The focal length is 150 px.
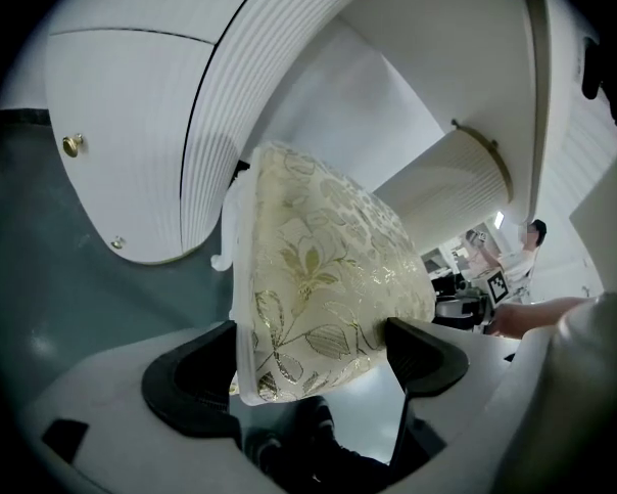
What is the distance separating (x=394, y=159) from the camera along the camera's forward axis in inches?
20.64

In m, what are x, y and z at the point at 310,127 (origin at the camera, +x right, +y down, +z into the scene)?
(0.004, -0.387, 0.426)

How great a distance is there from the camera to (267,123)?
15.75 inches

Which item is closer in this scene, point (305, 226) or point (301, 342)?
point (301, 342)

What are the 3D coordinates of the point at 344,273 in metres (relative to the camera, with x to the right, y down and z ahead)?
(0.029, 0.021, 0.121)

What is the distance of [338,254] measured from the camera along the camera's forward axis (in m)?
0.126

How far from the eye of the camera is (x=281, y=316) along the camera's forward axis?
91mm

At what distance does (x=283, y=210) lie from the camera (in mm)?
122

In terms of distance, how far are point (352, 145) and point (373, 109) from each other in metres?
0.142

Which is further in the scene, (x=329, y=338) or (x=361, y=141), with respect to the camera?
(x=361, y=141)

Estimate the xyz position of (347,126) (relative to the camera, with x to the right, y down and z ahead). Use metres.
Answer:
(0.128, -0.400, 0.426)

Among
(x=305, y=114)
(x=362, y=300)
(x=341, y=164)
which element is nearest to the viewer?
(x=362, y=300)

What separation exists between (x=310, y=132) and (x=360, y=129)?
0.171 meters

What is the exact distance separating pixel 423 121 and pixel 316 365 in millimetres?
715

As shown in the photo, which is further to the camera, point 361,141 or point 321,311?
point 361,141

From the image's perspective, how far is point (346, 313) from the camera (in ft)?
0.346

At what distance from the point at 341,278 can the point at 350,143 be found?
550 millimetres

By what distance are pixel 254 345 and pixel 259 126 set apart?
0.560m

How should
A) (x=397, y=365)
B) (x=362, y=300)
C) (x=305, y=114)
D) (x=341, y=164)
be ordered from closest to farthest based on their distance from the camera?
(x=397, y=365) < (x=362, y=300) < (x=305, y=114) < (x=341, y=164)

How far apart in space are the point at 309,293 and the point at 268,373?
0.057 meters

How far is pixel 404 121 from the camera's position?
1.283 ft

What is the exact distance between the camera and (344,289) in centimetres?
11.4

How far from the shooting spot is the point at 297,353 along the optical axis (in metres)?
0.085
